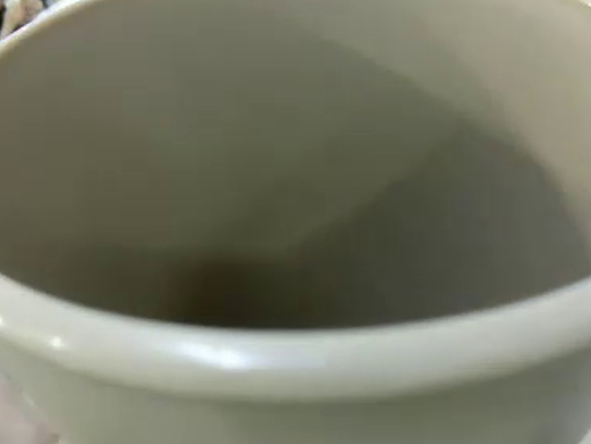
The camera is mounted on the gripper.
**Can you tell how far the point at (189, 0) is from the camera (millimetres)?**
Depth: 105 millimetres.

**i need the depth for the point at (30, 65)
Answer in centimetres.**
8.6 centimetres from the camera.

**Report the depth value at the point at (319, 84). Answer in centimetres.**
It's roughly 11.5 centimetres from the lens.

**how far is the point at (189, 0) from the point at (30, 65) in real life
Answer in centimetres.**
Close to 3.4 centimetres.

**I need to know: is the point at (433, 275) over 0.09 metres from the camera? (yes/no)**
yes

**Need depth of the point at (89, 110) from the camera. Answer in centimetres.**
The depth is 9.8 centimetres.

